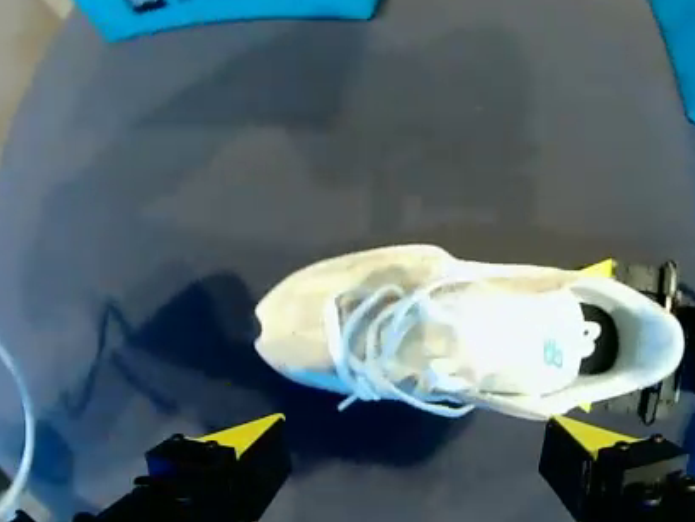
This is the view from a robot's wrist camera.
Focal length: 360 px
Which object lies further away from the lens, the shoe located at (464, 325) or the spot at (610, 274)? the spot at (610, 274)
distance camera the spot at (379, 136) ~296mm
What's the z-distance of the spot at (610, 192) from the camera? ~274mm
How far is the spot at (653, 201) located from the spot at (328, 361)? ~352mm
